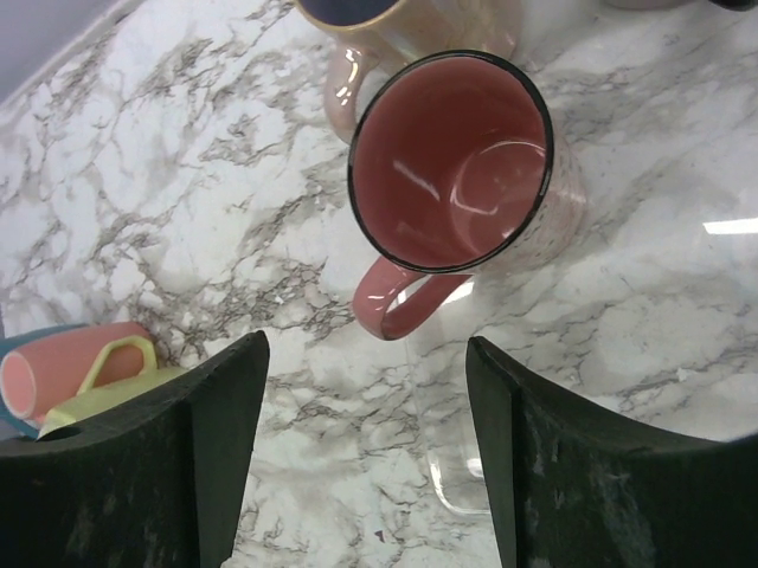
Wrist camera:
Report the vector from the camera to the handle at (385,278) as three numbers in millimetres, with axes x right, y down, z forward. (1, -4, 203)
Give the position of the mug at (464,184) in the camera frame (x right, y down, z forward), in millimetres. (51, -64, 289)
